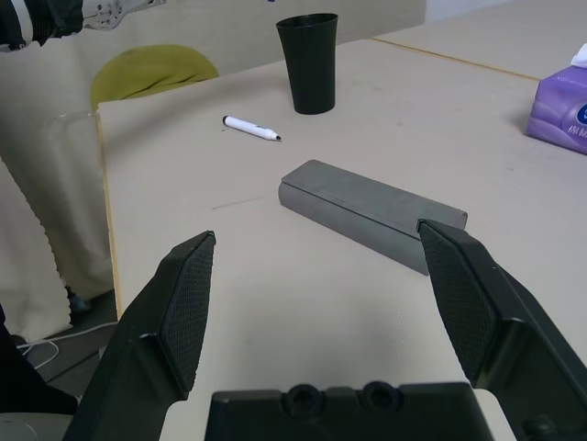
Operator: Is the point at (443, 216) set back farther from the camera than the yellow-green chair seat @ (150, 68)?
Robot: No.
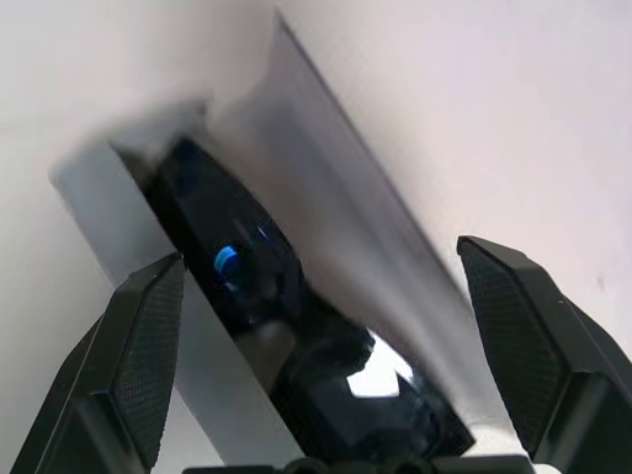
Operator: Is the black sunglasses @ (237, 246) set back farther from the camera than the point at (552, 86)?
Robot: No.
